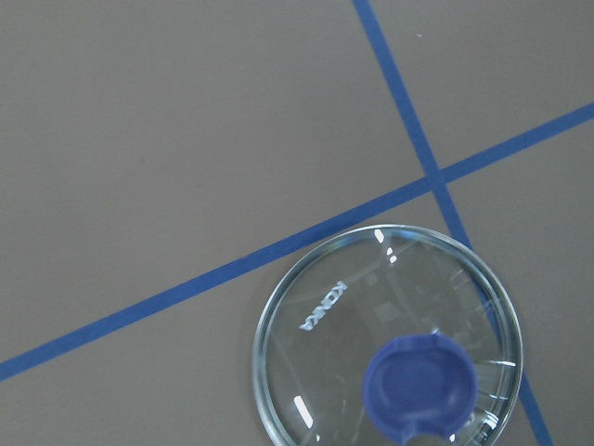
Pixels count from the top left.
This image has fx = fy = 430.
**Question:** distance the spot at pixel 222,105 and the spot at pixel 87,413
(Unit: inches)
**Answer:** 8.1

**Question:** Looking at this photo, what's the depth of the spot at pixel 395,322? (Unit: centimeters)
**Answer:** 27.8

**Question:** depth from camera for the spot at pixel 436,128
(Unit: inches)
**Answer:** 11.0

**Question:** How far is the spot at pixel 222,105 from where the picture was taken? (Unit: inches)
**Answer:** 10.4

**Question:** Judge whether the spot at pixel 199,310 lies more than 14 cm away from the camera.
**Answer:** yes

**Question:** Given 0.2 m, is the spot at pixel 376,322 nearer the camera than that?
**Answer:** no

